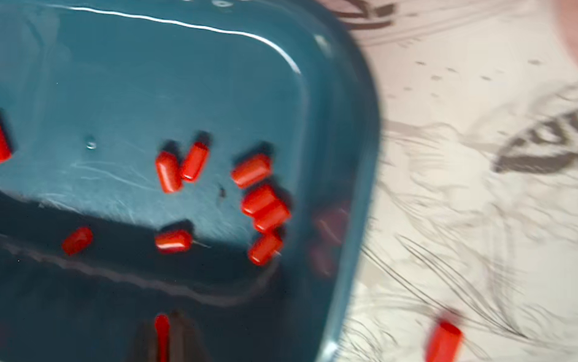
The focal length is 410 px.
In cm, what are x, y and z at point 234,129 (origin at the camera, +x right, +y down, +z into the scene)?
(-2.8, -2.3, 20.6)

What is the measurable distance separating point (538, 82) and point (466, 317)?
0.355 feet

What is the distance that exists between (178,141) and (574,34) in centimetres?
17.4

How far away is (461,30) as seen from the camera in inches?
8.03

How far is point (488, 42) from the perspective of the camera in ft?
0.678

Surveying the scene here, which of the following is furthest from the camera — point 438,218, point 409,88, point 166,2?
point 438,218

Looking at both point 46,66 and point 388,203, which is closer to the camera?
point 46,66

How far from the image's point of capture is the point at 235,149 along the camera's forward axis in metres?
0.209

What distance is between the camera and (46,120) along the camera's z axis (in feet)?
0.640

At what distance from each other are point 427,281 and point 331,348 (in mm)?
87

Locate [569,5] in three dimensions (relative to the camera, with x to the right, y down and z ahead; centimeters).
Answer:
(11.1, -7.0, 20.5)

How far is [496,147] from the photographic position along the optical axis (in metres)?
0.222

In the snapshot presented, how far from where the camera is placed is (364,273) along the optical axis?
237 mm

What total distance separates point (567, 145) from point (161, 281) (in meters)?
0.197

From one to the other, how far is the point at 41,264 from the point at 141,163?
8.2 cm

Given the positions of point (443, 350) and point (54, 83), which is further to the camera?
point (443, 350)

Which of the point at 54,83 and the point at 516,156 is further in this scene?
the point at 516,156

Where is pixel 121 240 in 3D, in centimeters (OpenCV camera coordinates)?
(-9.1, 3.2, 21.9)

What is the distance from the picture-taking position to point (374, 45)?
0.664ft

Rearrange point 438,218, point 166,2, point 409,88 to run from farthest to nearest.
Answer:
point 438,218 > point 409,88 > point 166,2

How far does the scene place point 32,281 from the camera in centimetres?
20.6

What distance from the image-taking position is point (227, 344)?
210 mm

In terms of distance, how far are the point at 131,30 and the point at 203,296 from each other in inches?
5.34
